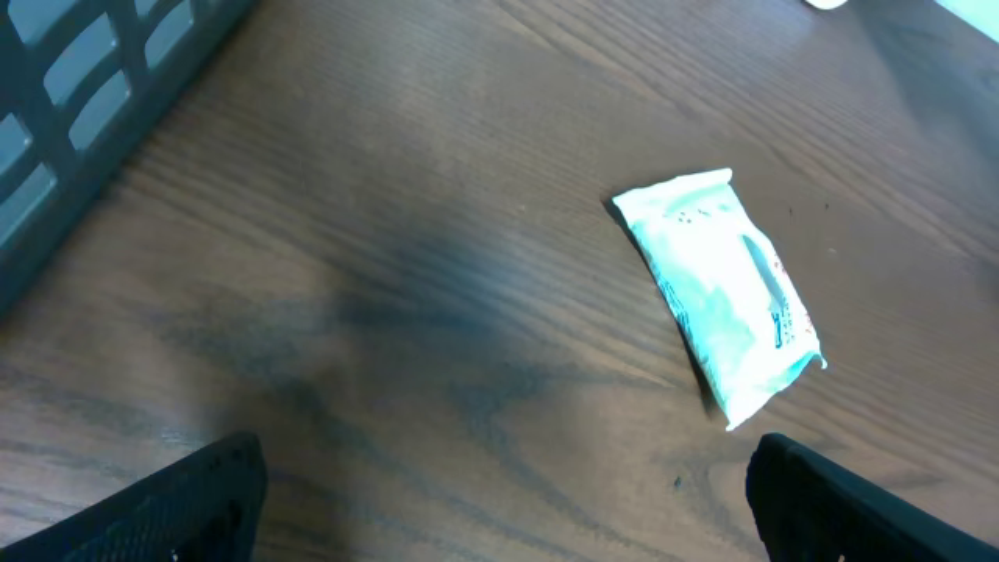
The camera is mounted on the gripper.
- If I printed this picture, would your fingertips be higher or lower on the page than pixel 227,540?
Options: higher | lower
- higher
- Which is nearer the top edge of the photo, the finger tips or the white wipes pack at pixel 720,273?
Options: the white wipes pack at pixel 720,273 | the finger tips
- the white wipes pack at pixel 720,273
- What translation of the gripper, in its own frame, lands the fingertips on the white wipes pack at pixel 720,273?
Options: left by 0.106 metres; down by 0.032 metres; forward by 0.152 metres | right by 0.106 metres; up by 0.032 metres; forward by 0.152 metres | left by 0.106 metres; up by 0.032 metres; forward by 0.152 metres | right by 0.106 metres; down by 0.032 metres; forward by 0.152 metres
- right by 0.106 metres; down by 0.032 metres; forward by 0.152 metres
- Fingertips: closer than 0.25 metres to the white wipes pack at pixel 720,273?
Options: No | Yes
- Yes
